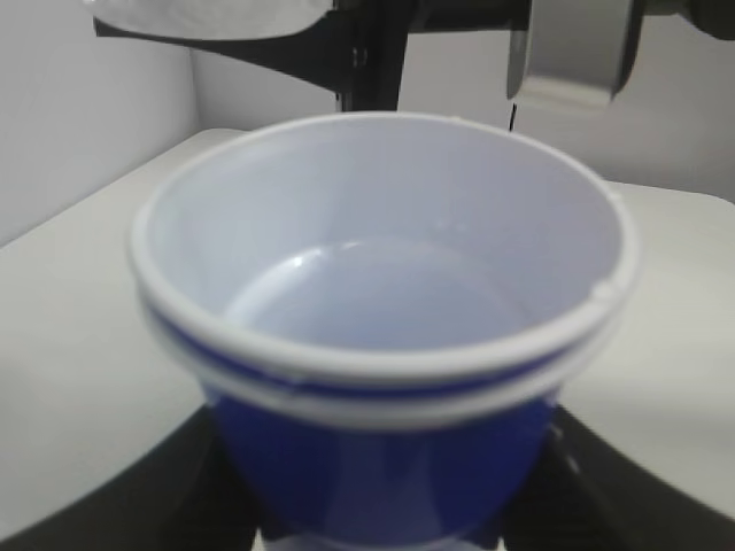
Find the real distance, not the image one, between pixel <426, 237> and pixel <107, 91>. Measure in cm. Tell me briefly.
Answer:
Straight-line distance, pixel <426, 237> to pixel <107, 91>: 49.1 centimeters.
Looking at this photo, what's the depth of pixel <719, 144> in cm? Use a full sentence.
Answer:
Measured from the camera, pixel <719, 144> is 57.7 centimeters away.
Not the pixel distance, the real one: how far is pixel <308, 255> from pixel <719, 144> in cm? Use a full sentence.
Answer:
The real-world distance between pixel <308, 255> and pixel <719, 144> is approximately 60.0 centimeters.
